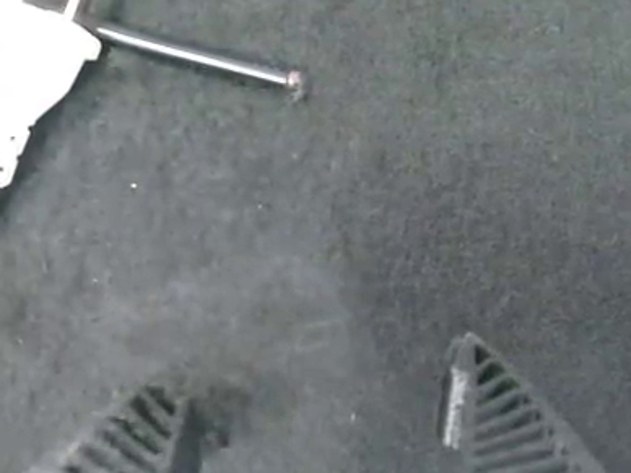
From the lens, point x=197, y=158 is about 6.5 inches away.
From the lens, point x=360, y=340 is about 6.2 inches away.
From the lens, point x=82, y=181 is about 6.6 inches away.
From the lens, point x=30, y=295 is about 6.5 inches away.
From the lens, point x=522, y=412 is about 4.4 inches away.
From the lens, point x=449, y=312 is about 6.2 inches away.
